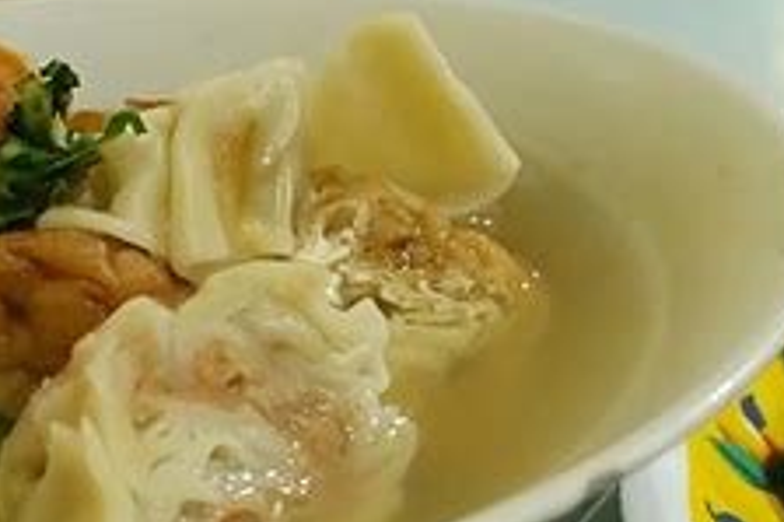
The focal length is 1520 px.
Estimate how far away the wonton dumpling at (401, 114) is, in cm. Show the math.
Endpoints: (350, 30), (481, 210)
Physical span ≈ 3.6 cm
Span in pixels = √((481 - 350)² + (210 - 30)²) = 223 px
Distance from the camera = focal length · physical span / span in pixels = 1520 · 3.6 / 223 = 24.5 cm
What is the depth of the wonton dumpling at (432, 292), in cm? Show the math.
Endpoints: (313, 175), (484, 347)
Physical span ≈ 3.8 cm
Span in pixels = √((484 - 313)² + (347 - 175)²) = 243 px
Distance from the camera = focal length · physical span / span in pixels = 1520 · 3.8 / 243 = 23.8 cm
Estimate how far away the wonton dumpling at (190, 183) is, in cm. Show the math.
Endpoints: (43, 222), (304, 150)
Physical span ≈ 4.0 cm
Span in pixels = √((304 - 43)² + (222 - 150)²) = 271 px
Distance from the camera = focal length · physical span / span in pixels = 1520 · 4.0 / 271 = 22.4 cm
